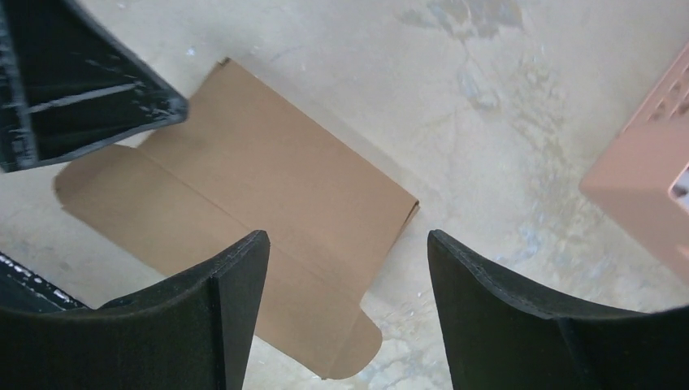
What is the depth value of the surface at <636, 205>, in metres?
0.297 m.
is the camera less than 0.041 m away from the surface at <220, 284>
No.
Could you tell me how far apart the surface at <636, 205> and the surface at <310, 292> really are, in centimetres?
28.4 cm.
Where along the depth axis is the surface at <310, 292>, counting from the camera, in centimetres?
22.5 cm.
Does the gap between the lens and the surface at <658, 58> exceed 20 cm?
Yes.
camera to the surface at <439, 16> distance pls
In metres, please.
0.314 m.
